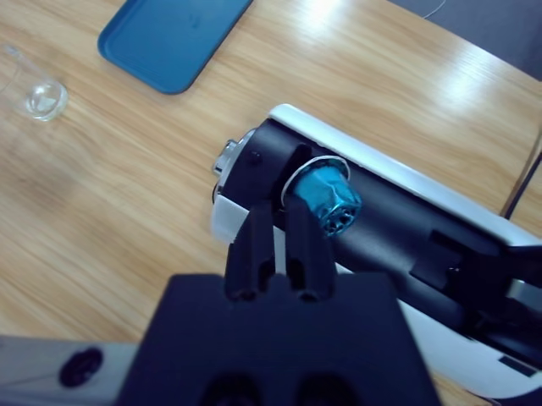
The blue capsule at 329,199 lies at roughly 11.8cm from the camera.
The spot at 324,139 lies at roughly 13.7cm from the camera.
The teal tray at 174,35 lies at roughly 38.2cm from the camera.
The machine at 398,220 lies at roughly 12.7cm from the camera.
